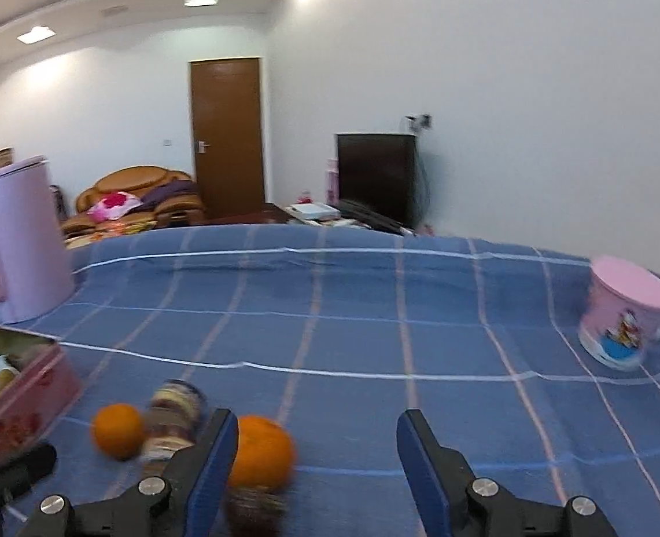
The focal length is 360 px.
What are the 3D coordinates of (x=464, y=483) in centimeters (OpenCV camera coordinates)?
(3.3, 5.0, 6.9)

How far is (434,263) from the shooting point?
0.381m

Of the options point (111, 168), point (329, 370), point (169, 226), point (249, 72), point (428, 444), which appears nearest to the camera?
point (428, 444)

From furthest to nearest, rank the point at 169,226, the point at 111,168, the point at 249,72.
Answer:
the point at 249,72 > the point at 111,168 > the point at 169,226

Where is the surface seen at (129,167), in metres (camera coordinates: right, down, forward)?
(-2.321, -1.285, 3.620)

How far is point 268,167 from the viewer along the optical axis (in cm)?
438.4

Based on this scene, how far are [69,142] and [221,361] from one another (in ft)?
14.641

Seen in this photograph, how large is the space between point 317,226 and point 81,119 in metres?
4.357

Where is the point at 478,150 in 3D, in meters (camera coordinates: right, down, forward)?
(0.602, -0.499, 1.319)

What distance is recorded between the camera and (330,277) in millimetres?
390

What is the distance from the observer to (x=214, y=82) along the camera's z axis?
376.7 cm

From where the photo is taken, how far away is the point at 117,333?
318 mm

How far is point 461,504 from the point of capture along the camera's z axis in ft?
0.204

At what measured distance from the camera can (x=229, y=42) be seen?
3665 millimetres

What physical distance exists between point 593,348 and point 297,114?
3365mm

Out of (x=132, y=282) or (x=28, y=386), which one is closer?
(x=28, y=386)

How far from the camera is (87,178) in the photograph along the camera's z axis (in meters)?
3.414

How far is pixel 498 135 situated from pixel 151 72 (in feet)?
12.981

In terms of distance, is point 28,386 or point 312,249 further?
point 312,249

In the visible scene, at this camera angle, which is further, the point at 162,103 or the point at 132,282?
the point at 162,103

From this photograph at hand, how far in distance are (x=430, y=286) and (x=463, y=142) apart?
4.107 feet

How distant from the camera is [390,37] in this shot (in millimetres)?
1681

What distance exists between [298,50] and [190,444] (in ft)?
11.651
